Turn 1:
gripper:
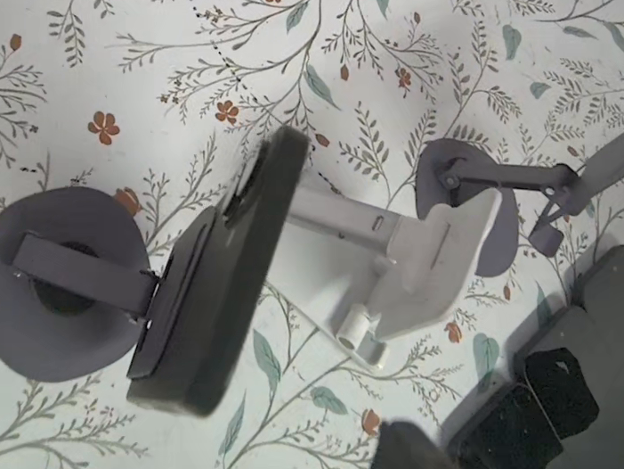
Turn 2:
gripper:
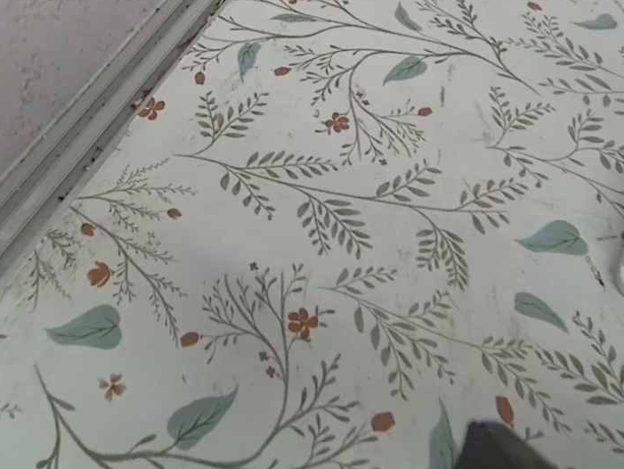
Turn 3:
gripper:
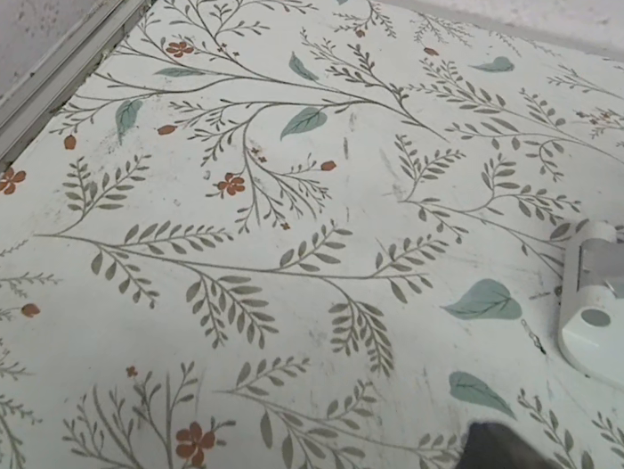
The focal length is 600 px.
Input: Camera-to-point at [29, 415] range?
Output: It's 20.9 centimetres away.
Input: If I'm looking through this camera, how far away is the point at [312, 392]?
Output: That's 23.6 centimetres.
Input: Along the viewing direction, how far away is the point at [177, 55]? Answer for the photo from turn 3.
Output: Depth: 34.2 centimetres.
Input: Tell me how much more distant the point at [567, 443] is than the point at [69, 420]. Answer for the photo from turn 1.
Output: It's 14.3 centimetres farther away.
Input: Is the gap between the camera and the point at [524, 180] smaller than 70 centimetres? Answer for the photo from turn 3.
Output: Yes.
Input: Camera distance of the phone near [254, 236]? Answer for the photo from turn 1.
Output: Roughly 14.3 centimetres.
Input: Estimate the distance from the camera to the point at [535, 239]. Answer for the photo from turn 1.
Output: Close to 37.3 centimetres.
